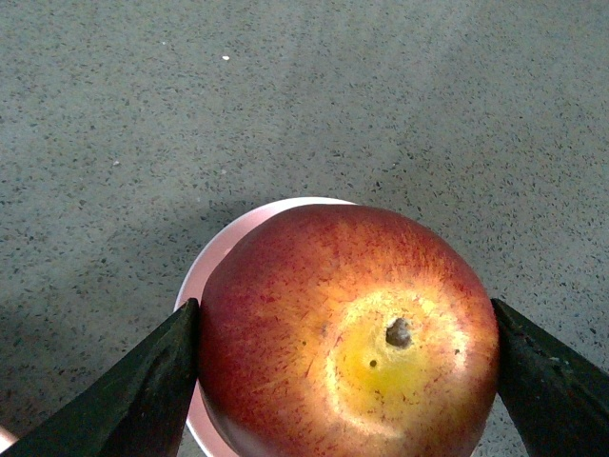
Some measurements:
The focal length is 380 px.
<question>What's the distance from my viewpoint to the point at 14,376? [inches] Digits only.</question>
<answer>6.2</answer>
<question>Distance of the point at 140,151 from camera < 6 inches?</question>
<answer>no</answer>
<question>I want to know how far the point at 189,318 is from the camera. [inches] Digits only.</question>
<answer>3.5</answer>
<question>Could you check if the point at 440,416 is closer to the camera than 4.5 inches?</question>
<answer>yes</answer>
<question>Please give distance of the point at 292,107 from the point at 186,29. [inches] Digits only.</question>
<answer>3.9</answer>
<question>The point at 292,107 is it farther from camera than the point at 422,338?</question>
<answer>yes</answer>
